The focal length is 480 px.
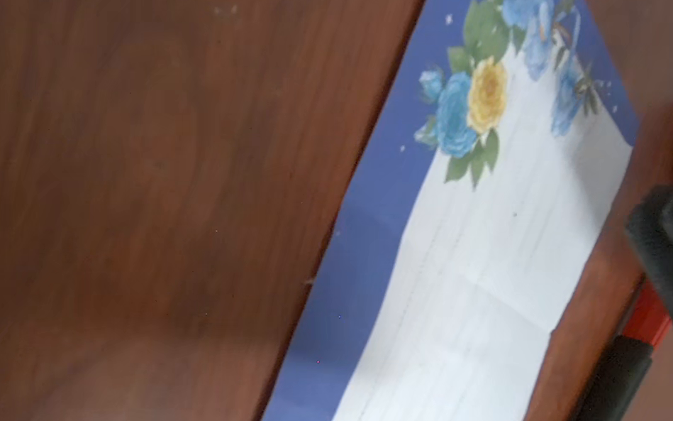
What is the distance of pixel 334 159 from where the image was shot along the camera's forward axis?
10.7 cm

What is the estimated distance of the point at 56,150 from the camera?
71mm

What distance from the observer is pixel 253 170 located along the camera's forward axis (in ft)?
0.307

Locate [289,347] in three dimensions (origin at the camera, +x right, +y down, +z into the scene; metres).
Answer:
(-0.011, 0.029, 0.104)

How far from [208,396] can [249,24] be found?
0.066 m

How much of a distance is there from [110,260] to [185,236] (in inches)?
0.54

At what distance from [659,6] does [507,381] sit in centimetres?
14.1

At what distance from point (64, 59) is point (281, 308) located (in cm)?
5.8

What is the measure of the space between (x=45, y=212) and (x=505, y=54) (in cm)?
12.0

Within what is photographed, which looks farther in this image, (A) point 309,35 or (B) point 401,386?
(B) point 401,386

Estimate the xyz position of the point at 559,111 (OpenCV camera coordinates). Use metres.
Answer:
(0.070, -0.027, 0.167)

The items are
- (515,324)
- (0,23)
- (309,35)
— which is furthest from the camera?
(515,324)

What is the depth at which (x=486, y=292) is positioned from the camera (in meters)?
0.155

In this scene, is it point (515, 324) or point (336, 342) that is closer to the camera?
point (336, 342)

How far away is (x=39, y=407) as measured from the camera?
0.233 feet

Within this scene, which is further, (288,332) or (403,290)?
(403,290)

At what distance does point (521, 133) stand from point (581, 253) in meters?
0.072

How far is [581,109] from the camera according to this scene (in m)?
0.178

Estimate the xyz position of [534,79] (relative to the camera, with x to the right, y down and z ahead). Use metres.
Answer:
(0.057, -0.033, 0.153)

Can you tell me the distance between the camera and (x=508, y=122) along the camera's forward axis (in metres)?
0.148

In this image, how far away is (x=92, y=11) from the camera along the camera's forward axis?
73 millimetres

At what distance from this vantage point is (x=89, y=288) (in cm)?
7.5

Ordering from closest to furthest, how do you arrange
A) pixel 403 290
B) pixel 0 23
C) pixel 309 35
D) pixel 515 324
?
1. pixel 0 23
2. pixel 309 35
3. pixel 403 290
4. pixel 515 324
